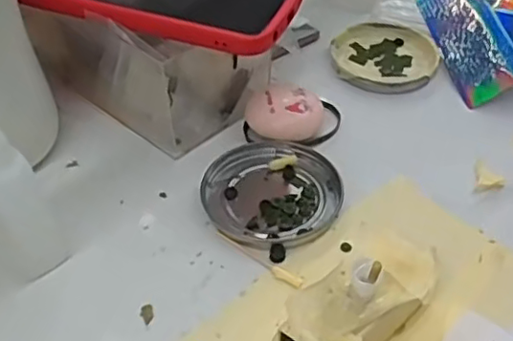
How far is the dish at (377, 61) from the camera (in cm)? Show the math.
Edge pixels: (330, 57), (439, 57)
Real size ≈ 8.2 cm
Apparent size = 439 - 330 = 109 px
Focal length ≈ 620 px
Depth = focal length * real size / apparent size = 620 * 8.2 / 109 = 46.6 cm
